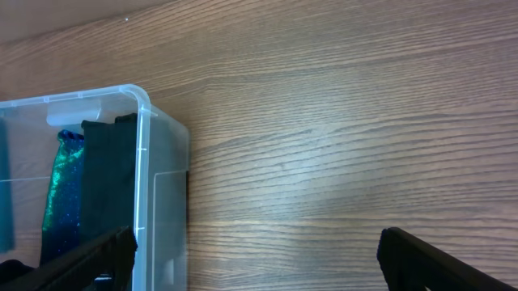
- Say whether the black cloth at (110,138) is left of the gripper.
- yep
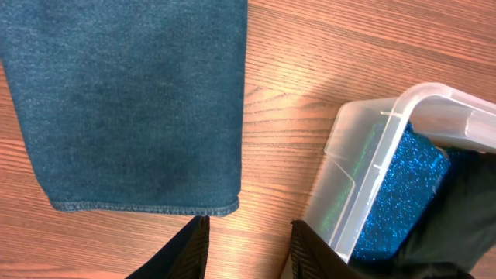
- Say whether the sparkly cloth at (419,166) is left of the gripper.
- nope
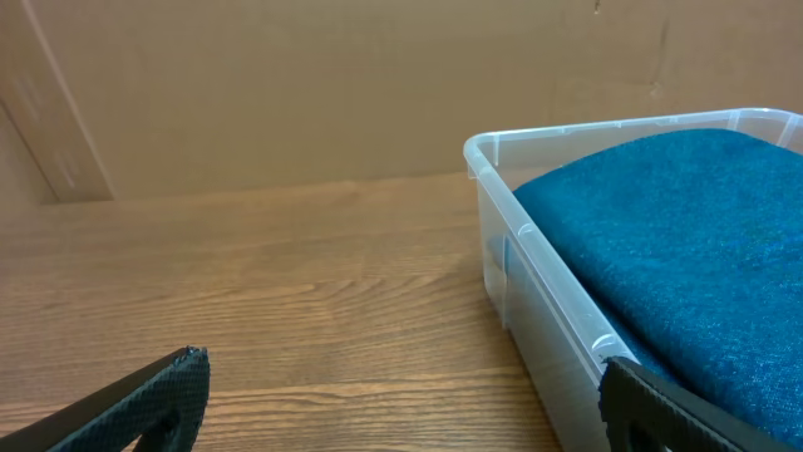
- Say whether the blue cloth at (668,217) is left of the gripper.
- nope
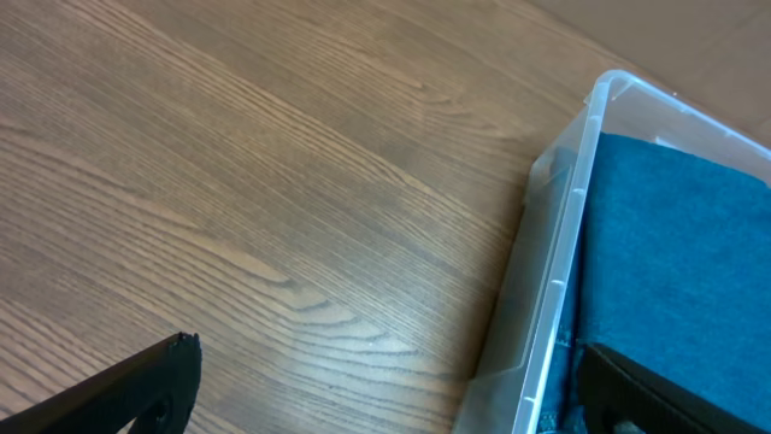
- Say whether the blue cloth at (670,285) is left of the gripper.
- nope
